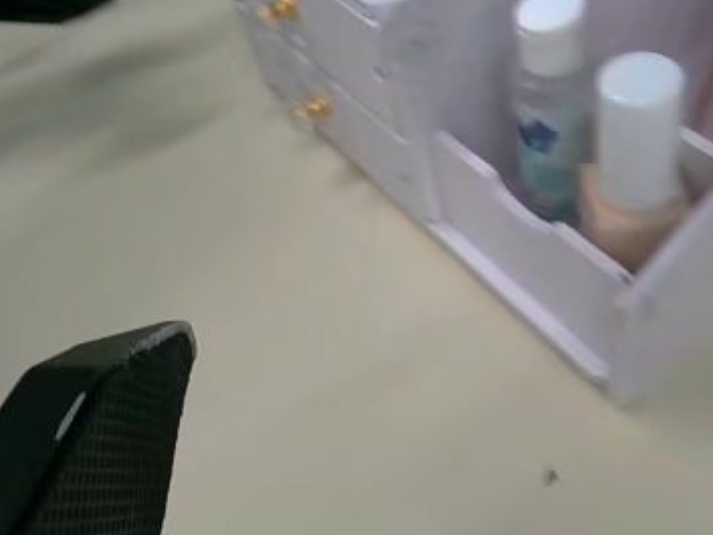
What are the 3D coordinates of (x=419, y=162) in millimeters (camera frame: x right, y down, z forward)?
(25, -42, 319)

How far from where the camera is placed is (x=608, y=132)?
230 mm

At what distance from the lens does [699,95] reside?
34.2 cm

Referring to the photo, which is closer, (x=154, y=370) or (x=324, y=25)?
(x=154, y=370)

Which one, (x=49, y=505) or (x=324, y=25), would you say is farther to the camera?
(x=324, y=25)

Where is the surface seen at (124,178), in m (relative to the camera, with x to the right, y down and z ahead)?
(-0.124, -0.048, 0.429)

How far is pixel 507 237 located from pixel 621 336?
2.43 inches

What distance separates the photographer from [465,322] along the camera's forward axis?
32.8 centimetres

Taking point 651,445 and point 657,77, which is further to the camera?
point 651,445

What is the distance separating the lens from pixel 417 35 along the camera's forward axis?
280mm

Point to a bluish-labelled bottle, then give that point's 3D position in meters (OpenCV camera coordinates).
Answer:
(552, 73), at (0.065, -0.065, 0.263)

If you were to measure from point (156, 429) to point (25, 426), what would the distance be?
0.069 feet

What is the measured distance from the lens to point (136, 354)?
0.264ft

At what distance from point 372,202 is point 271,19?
96 mm

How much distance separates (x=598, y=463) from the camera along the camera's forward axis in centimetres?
27.5

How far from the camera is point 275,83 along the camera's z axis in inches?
16.60

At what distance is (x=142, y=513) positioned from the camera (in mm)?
82

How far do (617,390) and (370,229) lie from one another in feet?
0.46
